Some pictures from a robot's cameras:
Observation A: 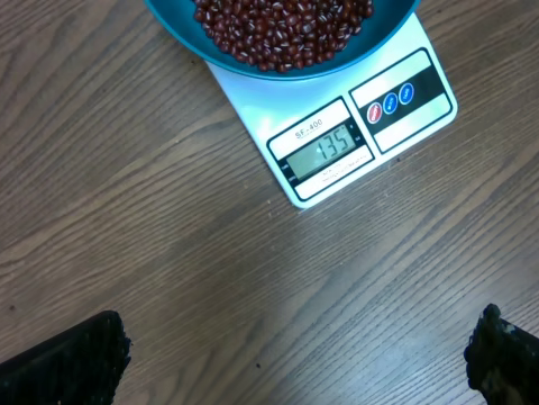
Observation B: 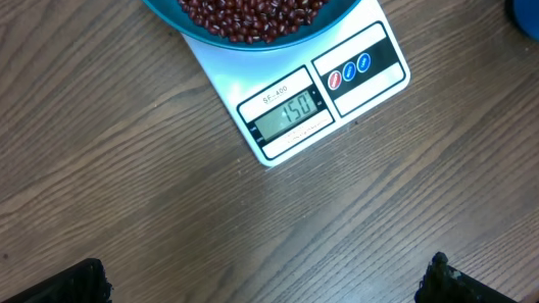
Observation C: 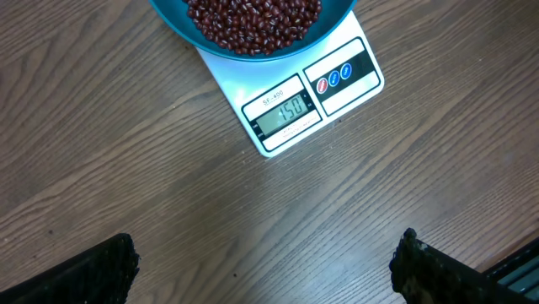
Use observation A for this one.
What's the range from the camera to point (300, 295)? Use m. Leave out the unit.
0.312
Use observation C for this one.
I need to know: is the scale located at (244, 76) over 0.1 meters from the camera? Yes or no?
Yes
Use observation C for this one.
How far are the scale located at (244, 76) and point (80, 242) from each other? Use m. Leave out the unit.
0.257
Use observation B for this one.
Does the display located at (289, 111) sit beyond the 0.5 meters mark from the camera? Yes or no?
No
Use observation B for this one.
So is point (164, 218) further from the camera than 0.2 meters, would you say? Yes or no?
Yes
